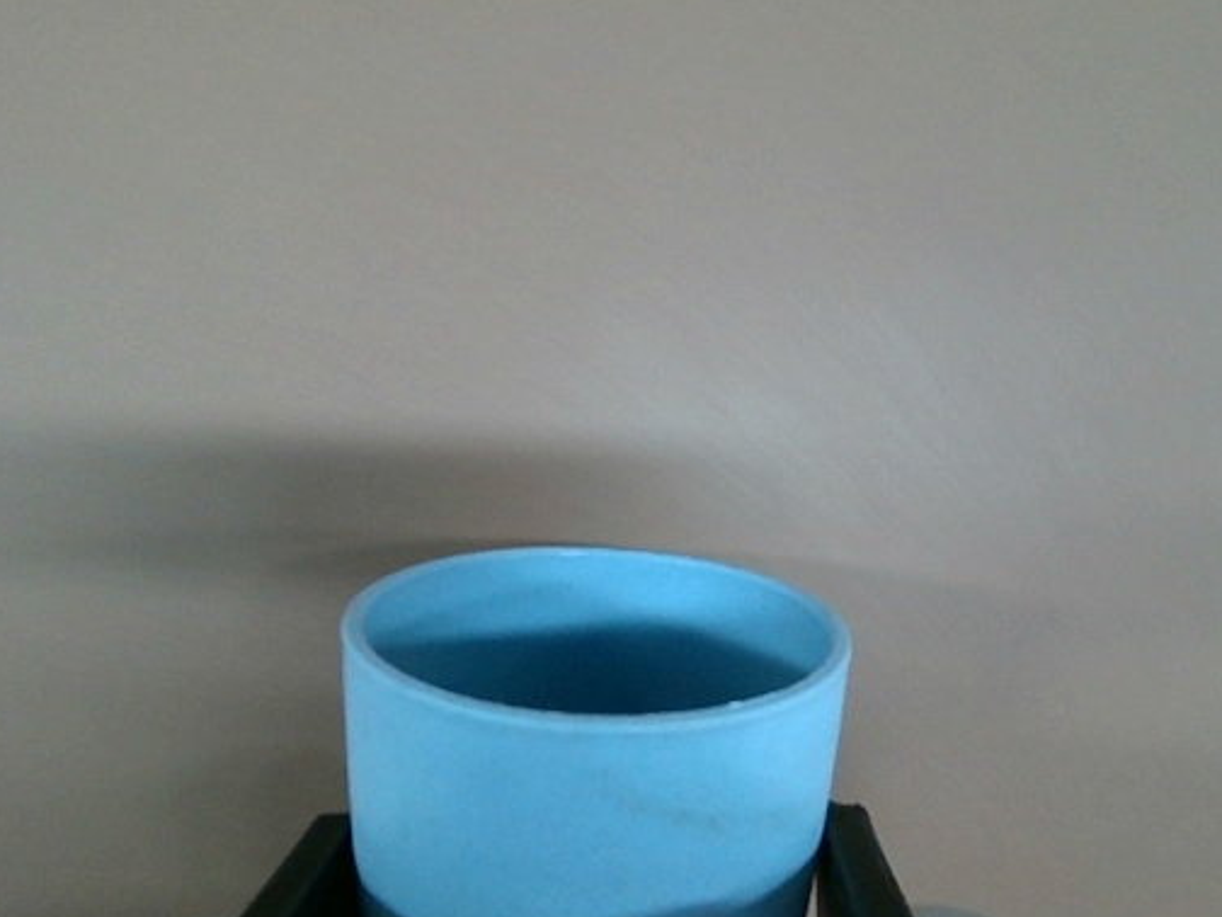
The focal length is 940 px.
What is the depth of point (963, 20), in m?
0.206
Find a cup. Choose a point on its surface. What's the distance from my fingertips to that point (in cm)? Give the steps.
Where the fingertips would meet: pixel (591, 843), depth ≈ 16.4 cm
Cup: pixel (590, 733), depth ≈ 11.5 cm
Forward = object depth − fingertip depth = 11.5 − 16.4 = -4.9 cm
Right of the fingertips ≈ 0.3 cm
Down from the fingertips ≈ -3.1 cm
Straight-line distance = √(forward² + right² + down²) = √((-4.9)² + 0.3² + (-3.1)²) = 5.8 cm
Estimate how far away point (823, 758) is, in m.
0.136
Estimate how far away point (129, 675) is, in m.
0.201
